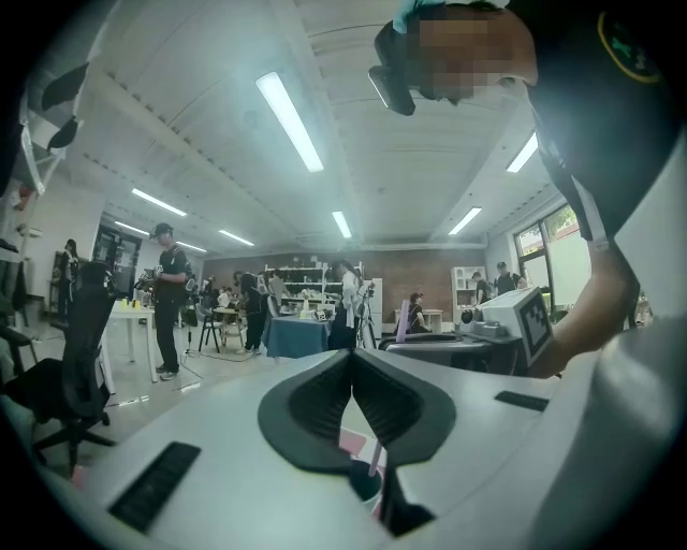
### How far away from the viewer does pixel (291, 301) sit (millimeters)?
4282 mm.

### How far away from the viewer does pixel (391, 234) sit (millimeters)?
4528 mm.

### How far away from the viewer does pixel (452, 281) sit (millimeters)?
4136 mm.

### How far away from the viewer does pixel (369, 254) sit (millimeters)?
4602 mm.

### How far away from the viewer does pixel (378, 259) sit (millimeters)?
4548 mm.

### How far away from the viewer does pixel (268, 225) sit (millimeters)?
3959 mm.

